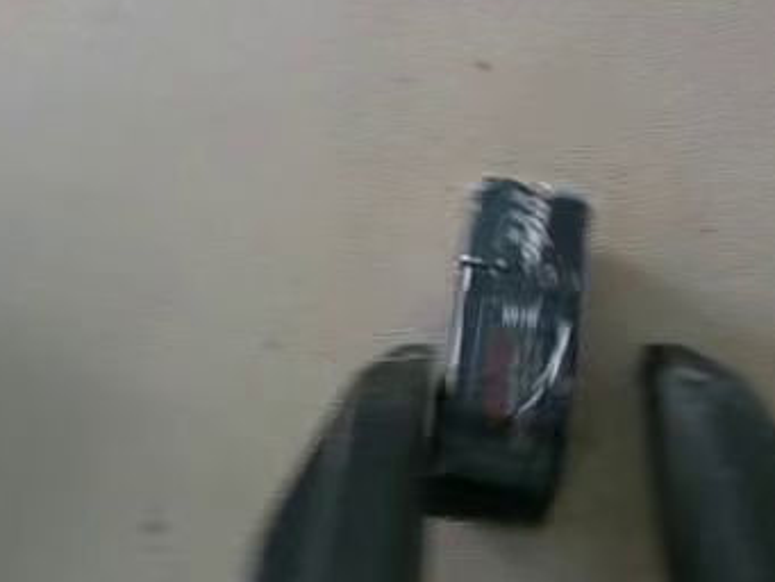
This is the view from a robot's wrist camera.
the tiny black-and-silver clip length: 4 cm
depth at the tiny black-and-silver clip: 11 cm
